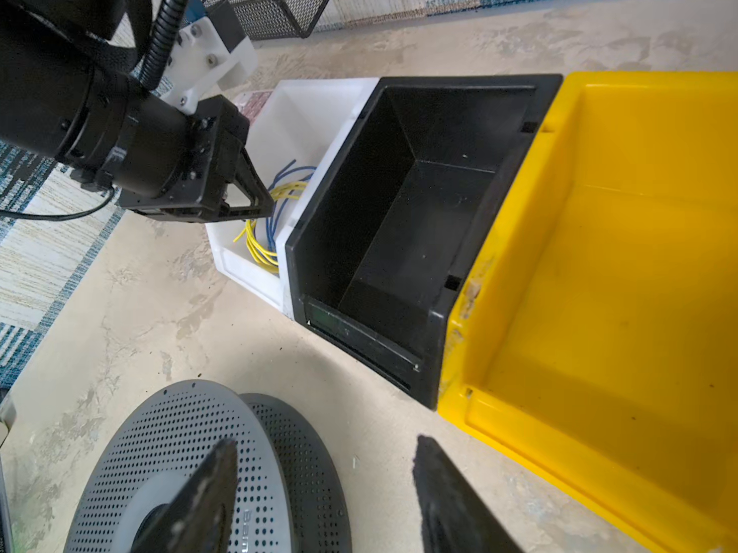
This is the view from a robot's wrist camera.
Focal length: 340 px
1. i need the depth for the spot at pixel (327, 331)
0.244 m
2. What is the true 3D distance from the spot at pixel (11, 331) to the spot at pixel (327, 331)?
0.650 m
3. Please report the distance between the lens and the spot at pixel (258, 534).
0.174 m
